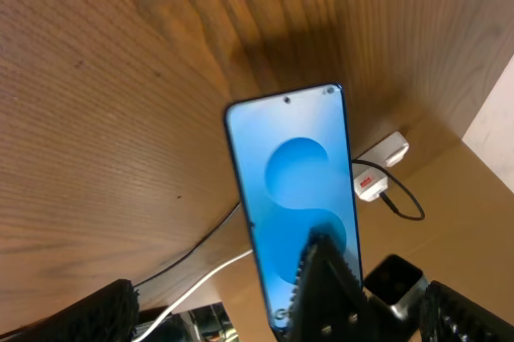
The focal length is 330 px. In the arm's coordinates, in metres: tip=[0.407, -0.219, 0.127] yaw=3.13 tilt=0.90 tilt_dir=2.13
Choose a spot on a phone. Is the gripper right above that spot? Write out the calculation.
Phone: pixel (285, 126)
Going straight down, the gripper lands at: (106, 17)
Offset right in the image ≈ 0.056 m
Offset up in the image ≈ -0.059 m
Image right, in the arm's axes = (cos(yaw), sin(yaw)) = (cos(3.13), sin(3.13)) = (-1.000, 0.012)
Image up, in the arm's axes = (-sin(yaw), cos(yaw)) = (-0.012, -1.000)
Move = offset right × image right + offset up × image up = 0.056 × (-1.000, 0.012) + (-0.059) × (-0.012, -1.000) = (-0.055, 0.060) m
Goal = tip + move = (0.407, -0.219) + (-0.055, 0.060) = (0.352, -0.159) m
Length of the move = √((-0.055)² + 0.060²) = 0.081 m
Lined up (within 0.02 m)? 0.081 ≥ 0.02, so no
